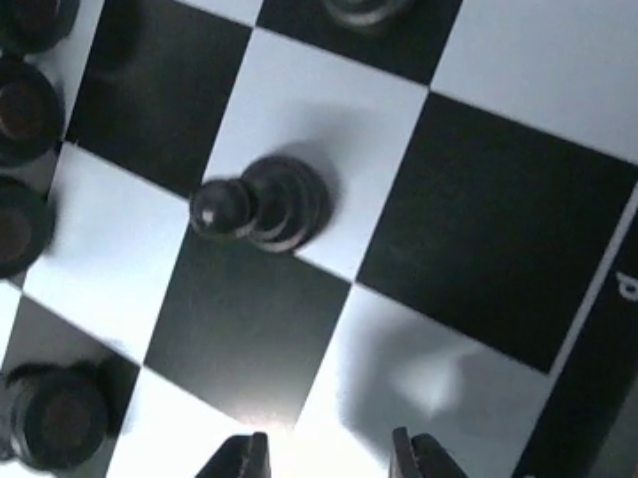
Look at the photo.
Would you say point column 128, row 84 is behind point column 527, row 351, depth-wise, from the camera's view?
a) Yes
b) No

a) Yes

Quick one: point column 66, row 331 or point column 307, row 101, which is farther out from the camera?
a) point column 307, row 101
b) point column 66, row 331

b) point column 66, row 331

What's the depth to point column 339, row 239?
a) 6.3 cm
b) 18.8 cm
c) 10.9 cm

c) 10.9 cm

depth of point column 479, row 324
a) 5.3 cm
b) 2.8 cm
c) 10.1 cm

c) 10.1 cm

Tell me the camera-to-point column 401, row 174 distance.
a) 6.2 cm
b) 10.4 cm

b) 10.4 cm

